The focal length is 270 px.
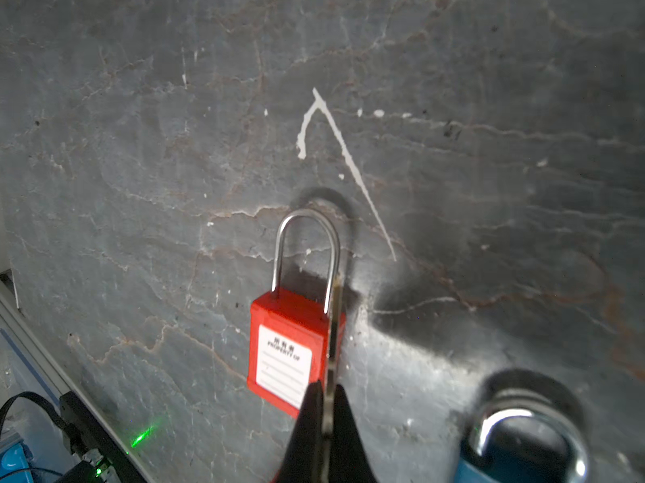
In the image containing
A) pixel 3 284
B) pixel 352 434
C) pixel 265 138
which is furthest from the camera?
pixel 3 284

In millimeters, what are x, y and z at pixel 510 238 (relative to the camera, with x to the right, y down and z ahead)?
(60, -1, 86)

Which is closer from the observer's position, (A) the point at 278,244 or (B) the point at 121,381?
(A) the point at 278,244

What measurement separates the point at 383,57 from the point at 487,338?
0.099 m

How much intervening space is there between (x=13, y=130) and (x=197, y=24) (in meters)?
0.249

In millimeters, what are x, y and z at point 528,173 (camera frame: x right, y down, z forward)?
(62, -19, 81)

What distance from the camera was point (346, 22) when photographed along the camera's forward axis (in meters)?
0.096

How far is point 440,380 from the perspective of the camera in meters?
0.107

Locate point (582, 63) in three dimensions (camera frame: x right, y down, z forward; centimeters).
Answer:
(6.8, -4.4, 7.1)

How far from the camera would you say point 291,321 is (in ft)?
0.368

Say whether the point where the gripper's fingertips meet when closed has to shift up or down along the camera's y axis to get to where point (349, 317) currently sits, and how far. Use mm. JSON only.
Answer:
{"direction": "up", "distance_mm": 19}

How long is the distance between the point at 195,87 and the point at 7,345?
1.655 feet

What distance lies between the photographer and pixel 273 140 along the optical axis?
12.0 cm

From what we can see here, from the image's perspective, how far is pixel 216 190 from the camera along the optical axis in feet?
0.469

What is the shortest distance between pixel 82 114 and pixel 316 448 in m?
0.241

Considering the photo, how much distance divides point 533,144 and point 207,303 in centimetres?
16.9

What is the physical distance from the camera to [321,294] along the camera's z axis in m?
0.125

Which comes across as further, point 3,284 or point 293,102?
point 3,284

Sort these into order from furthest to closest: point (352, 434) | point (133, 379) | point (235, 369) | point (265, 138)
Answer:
point (133, 379), point (235, 369), point (265, 138), point (352, 434)

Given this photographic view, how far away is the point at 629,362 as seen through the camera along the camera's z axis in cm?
7.9

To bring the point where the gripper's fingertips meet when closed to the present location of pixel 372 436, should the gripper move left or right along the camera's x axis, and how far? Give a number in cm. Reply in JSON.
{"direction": "right", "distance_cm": 2.3}

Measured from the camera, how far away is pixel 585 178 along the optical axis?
2.95 inches

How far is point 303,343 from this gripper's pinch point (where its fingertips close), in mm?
22

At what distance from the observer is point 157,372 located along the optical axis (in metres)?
0.213

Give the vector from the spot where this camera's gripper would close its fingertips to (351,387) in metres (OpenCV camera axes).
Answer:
(0.013, 0.014, 0.034)

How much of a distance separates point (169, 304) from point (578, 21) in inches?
8.87

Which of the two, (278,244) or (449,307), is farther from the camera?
(278,244)
